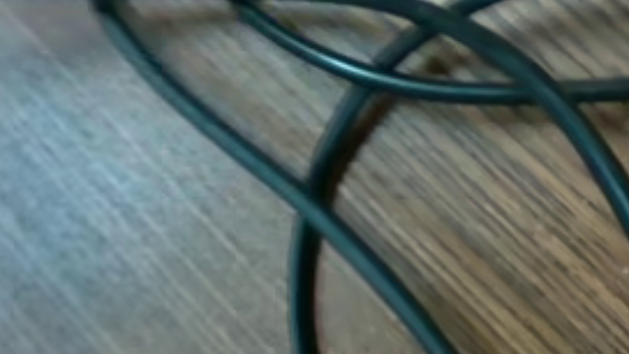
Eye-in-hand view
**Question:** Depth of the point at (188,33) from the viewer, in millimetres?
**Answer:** ~144 millimetres

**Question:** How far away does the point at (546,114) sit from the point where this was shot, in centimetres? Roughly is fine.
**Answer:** ~11 centimetres

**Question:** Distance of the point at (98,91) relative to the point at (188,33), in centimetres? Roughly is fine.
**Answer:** ~2 centimetres

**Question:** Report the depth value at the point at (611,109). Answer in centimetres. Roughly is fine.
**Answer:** ~11 centimetres

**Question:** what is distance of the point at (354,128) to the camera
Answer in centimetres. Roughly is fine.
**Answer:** ~13 centimetres

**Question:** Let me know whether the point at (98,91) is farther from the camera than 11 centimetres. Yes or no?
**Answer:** yes

